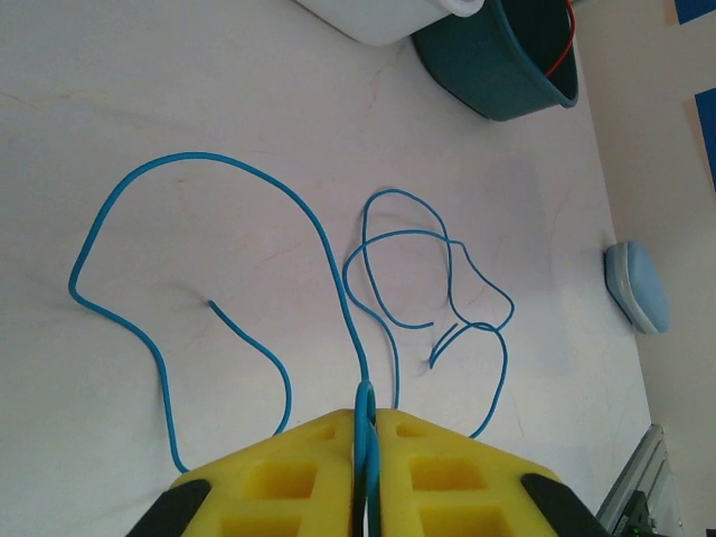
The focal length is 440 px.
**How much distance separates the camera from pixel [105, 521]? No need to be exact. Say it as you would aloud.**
thirteen centimetres

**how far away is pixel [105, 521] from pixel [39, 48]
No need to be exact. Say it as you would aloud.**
fourteen centimetres

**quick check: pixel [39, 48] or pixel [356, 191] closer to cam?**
pixel [39, 48]

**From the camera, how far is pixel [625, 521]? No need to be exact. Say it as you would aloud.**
forty-six centimetres

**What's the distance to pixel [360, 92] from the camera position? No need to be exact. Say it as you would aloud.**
twenty-five centimetres

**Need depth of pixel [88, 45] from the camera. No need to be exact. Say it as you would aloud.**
fifteen centimetres

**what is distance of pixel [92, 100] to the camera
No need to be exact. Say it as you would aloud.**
fourteen centimetres

